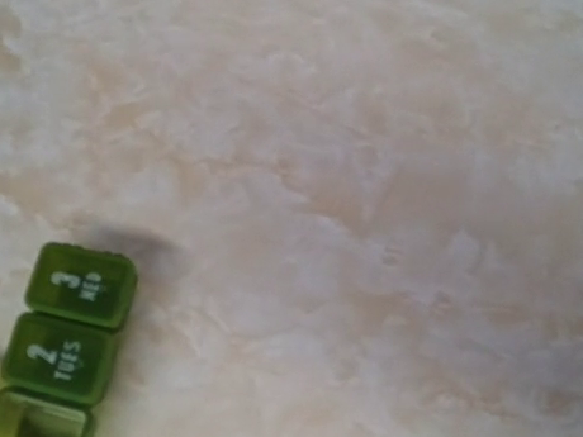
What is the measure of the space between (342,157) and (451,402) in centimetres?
11.6

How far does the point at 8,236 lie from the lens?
278 millimetres

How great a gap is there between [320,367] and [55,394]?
0.10 meters

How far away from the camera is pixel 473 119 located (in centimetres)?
29.5

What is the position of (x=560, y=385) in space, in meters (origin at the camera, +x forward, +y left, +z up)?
(0.246, -0.109, -0.068)

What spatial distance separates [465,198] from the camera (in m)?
0.28

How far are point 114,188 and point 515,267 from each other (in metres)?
0.18

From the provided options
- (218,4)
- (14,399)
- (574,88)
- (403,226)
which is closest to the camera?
(14,399)

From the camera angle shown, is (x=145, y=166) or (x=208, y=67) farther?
(x=208, y=67)

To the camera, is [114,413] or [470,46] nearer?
[114,413]

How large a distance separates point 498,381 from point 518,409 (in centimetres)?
1.4

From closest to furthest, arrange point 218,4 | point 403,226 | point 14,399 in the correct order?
point 14,399 → point 403,226 → point 218,4

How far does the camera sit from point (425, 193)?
28.1 centimetres

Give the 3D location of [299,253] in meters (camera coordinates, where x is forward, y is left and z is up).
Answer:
(0.271, -0.003, -0.015)

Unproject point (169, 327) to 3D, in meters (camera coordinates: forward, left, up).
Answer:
(0.260, 0.050, -0.044)

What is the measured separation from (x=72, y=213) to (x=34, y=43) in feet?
0.34

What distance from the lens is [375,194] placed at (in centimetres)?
28.1

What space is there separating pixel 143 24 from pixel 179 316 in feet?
0.51

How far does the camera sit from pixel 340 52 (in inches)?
12.27

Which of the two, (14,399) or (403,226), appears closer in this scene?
(14,399)

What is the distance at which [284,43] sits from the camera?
0.32 m

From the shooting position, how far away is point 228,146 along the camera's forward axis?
0.29 metres

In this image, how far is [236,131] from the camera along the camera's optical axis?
29.5 cm
